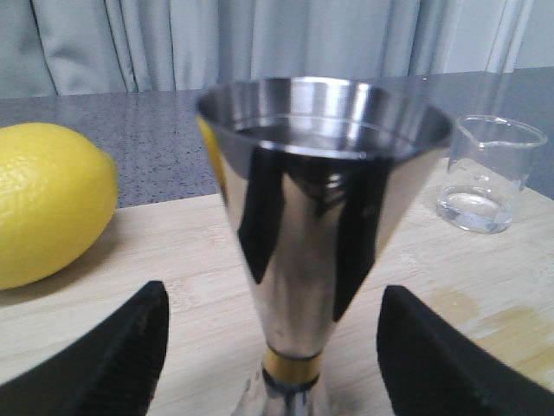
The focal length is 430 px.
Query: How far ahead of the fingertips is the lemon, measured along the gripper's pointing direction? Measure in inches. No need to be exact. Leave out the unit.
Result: 3
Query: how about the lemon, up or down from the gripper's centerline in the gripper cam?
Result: up
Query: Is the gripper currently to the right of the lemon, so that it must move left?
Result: yep
